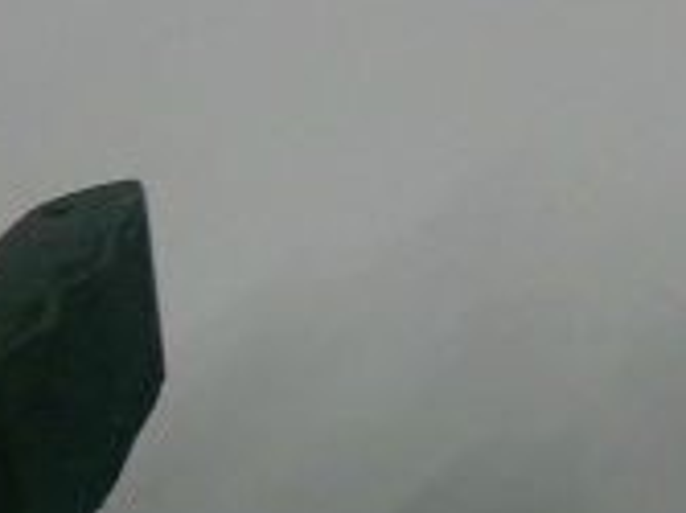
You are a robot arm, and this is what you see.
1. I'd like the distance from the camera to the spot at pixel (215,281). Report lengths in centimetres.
Approximately 15.5cm
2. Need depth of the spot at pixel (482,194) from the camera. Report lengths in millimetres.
Approximately 161mm
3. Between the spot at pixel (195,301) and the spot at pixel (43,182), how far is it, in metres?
Approximately 0.044m
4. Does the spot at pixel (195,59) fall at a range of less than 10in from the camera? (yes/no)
Yes
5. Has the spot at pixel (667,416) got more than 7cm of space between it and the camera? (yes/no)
Yes
